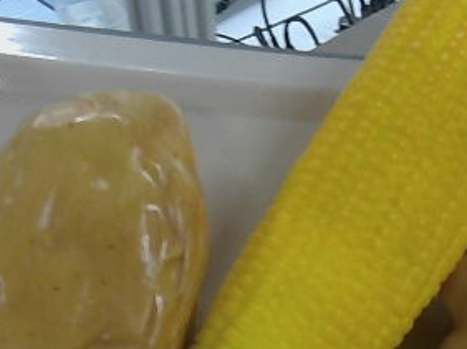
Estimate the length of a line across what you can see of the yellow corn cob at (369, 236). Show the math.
Real span ≈ 4.7 cm
Opposite edges: (285, 182), (440, 282)
Apparent span = √((440 - 285)² + (282 - 182)²) = 184 px
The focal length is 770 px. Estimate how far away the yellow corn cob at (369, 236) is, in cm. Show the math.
Distance = focal length · real span / apparent span = 770 · 4.7 / 184 = 19.7 cm
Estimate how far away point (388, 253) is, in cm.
18.7
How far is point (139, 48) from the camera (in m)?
0.25
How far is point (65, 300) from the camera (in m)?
0.17
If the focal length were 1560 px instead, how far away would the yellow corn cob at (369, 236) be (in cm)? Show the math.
Distance = focal length · real span / apparent span = 1560 · 4.7 / 184 = 39.8 cm
